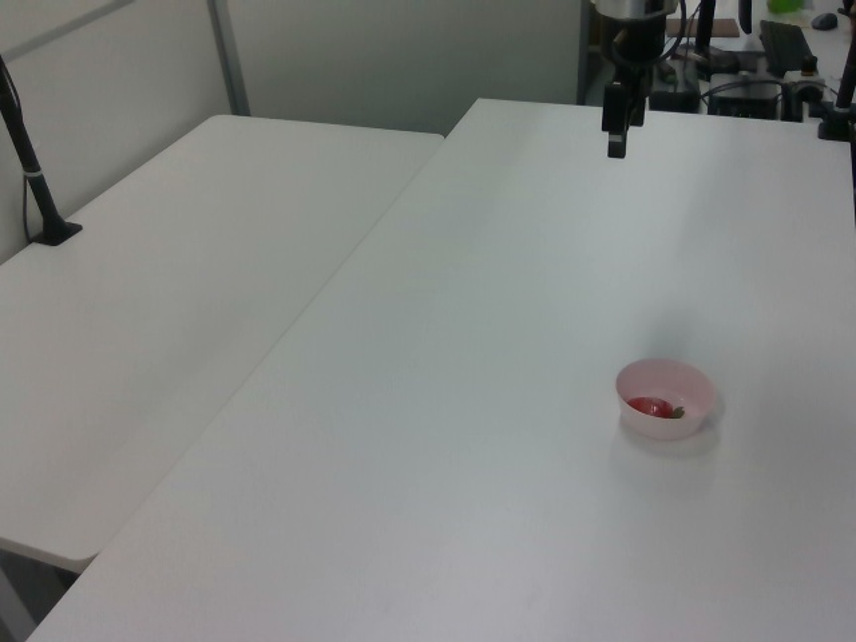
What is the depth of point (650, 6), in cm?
91.0
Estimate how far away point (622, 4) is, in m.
0.912
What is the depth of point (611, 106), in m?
0.961
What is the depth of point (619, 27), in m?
0.938
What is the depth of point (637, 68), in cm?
98.4
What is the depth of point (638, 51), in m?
0.947
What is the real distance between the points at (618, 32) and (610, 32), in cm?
1.1
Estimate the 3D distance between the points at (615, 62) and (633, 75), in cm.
2.8
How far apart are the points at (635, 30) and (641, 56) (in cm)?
3.3
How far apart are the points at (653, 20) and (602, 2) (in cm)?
6.5
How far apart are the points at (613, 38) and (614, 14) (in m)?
0.031
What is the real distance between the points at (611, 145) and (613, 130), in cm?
3.4
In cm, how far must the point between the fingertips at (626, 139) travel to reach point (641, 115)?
4.6
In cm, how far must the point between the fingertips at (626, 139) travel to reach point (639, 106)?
5.1
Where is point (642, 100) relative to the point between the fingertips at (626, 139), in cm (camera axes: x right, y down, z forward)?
2.2, -5.1, 0.5
